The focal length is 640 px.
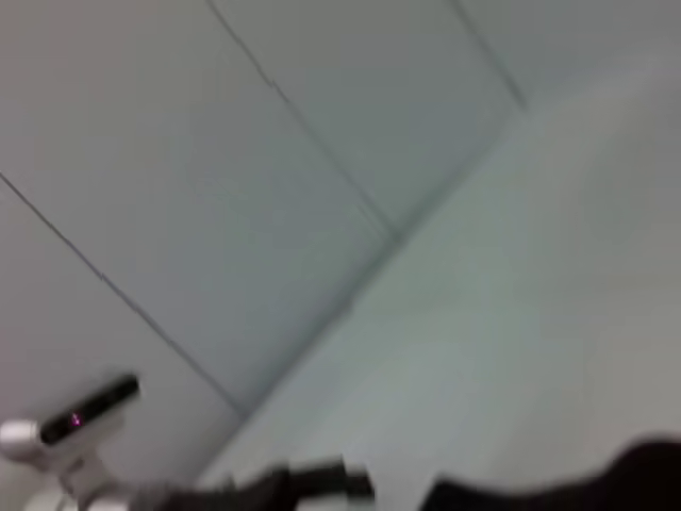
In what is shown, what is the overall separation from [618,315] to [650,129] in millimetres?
353

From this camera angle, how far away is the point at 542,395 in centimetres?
51.4

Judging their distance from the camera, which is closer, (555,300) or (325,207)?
(555,300)

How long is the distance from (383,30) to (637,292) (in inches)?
28.85

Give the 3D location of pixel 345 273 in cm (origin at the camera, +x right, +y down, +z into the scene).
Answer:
(-0.2, 2.5, 104.5)

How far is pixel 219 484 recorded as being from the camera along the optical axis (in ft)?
2.543

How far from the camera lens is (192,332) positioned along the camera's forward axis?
91.9 cm

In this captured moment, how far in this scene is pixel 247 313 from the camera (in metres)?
0.961

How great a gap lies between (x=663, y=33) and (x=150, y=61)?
0.770m

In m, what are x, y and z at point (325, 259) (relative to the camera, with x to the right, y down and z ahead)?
(-0.034, 0.003, 1.031)

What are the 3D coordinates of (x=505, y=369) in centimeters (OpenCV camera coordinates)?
(14.2, 10.0, 57.4)

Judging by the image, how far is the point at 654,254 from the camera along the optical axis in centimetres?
57.0

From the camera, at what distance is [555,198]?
800mm

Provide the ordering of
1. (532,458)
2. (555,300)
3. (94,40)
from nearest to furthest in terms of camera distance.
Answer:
(532,458) < (555,300) < (94,40)

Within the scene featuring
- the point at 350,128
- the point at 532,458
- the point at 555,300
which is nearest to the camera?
the point at 532,458

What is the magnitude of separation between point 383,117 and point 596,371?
0.703m

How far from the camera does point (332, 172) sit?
1.052 meters

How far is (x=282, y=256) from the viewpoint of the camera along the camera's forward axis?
99.7 cm

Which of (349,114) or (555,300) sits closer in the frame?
(555,300)

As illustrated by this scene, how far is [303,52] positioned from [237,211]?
28.8cm

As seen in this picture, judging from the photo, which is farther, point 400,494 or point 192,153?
point 192,153

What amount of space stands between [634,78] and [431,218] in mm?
363

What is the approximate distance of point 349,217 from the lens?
105.9 cm
